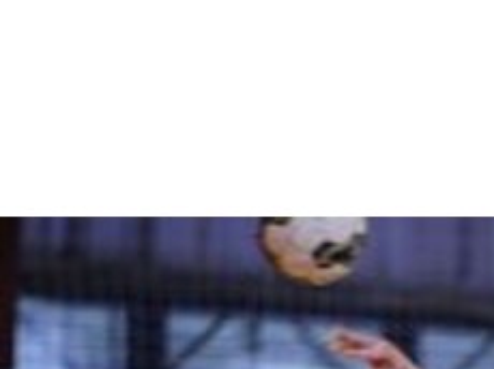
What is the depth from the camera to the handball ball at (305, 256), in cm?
1189.5
